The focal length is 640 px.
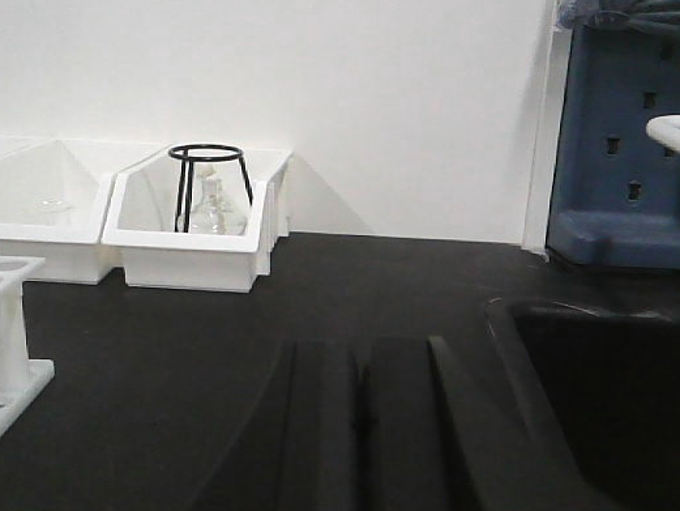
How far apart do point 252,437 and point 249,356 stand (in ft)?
1.553

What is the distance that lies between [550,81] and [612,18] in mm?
118

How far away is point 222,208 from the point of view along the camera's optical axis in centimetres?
74.2

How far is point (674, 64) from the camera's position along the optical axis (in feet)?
2.442

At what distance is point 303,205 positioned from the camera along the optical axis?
0.868 metres

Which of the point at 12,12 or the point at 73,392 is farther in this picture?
the point at 12,12

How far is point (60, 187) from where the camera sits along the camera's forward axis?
2.770 ft

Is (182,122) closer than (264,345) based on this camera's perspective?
No

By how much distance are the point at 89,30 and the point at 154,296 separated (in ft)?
1.223

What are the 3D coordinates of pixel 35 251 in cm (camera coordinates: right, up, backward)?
(-30.5, 0.5, -66.7)

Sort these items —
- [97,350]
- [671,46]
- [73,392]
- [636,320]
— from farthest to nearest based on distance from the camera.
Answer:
[671,46] → [636,320] → [97,350] → [73,392]

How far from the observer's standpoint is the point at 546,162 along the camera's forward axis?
0.812m

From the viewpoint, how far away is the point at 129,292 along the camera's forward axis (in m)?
0.669

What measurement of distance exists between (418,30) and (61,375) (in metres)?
0.548

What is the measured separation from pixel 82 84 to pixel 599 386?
0.708 meters

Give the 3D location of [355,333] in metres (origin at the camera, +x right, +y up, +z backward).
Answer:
(0.014, -0.072, -0.598)

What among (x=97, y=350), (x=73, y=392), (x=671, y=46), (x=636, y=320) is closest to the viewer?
(x=73, y=392)

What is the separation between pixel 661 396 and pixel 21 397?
59.0 cm

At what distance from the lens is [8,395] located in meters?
0.463

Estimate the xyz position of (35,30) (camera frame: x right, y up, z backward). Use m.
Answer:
(-0.378, 0.280, -0.809)

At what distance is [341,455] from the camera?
8.3 cm

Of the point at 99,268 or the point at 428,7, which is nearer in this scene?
the point at 99,268

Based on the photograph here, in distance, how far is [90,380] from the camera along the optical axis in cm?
51.1
